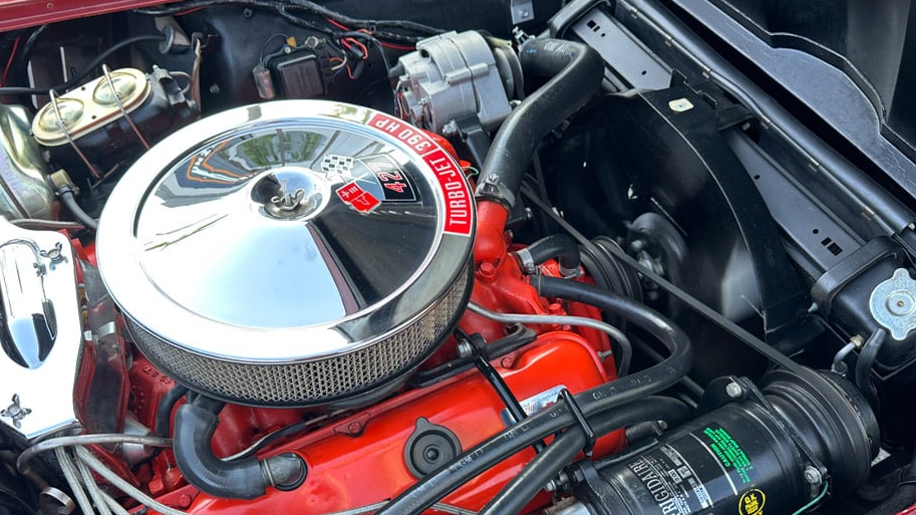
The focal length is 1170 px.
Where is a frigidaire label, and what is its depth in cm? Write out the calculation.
Position in the image: (692, 472)
Edge pixels: (644, 486), (747, 456)
Size in pixels = √((747 − 644)² + (486 − 456)²) = 107 px
True size ≈ 9.3 cm
Depth = focal length × true size ÷ size in pixels = 1170 × 9.3 ÷ 107 = 101.7 cm
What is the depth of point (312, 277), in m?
0.95
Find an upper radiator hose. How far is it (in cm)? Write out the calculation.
Position in the image: (538, 112)
Edge pixels: (486, 199), (580, 43)
Size in pixels = √((580 − 486)² + (199 − 43)²) = 182 px
True size ≈ 19.5 cm
Depth = focal length × true size ÷ size in pixels = 1170 × 19.5 ÷ 182 = 125.4 cm
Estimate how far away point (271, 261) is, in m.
0.95
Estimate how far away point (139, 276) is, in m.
0.96
